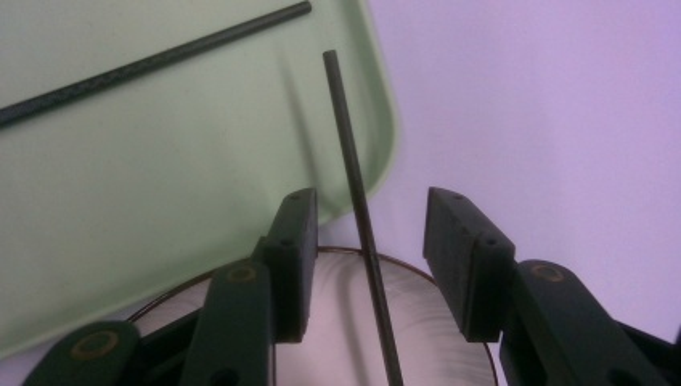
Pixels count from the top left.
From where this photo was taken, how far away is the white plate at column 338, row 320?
152 mm

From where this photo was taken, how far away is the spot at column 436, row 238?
94 mm

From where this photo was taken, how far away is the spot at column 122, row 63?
127 mm

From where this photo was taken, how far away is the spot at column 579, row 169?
214 mm

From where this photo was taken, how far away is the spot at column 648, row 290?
251 mm

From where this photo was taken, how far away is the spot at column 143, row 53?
128 mm

